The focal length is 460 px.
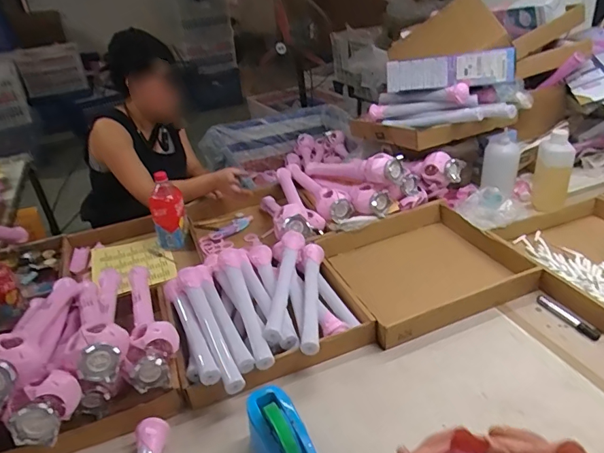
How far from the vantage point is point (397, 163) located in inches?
48.56

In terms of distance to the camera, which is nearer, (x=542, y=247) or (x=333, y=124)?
(x=542, y=247)

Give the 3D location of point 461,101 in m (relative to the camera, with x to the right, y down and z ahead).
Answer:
(0.458, -0.359, 1.326)

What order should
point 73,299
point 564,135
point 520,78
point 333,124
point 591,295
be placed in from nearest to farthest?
point 591,295 → point 73,299 → point 564,135 → point 520,78 → point 333,124

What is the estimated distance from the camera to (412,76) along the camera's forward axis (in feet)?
4.47

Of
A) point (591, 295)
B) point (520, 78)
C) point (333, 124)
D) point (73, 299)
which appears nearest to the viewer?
point (591, 295)

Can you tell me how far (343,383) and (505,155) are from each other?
867 millimetres

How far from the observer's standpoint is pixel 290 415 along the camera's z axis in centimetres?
69.2

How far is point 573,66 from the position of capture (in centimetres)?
147.6

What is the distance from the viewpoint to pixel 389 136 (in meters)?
1.50

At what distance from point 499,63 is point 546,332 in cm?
75.7

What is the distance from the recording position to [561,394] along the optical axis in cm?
74.5

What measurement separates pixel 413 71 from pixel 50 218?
5.262ft

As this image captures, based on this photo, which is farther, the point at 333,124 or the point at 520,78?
the point at 333,124

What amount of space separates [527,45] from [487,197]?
581mm

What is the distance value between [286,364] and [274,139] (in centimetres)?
176.3

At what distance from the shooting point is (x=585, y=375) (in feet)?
2.62

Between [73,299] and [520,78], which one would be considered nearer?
[73,299]

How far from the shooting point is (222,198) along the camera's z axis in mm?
1470

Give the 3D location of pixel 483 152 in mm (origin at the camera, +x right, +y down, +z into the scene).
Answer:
(554, -225, 1404)

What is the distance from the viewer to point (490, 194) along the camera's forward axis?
4.284 feet

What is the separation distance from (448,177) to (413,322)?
540mm

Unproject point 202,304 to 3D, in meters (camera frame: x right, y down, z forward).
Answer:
(-0.204, 0.159, 0.944)
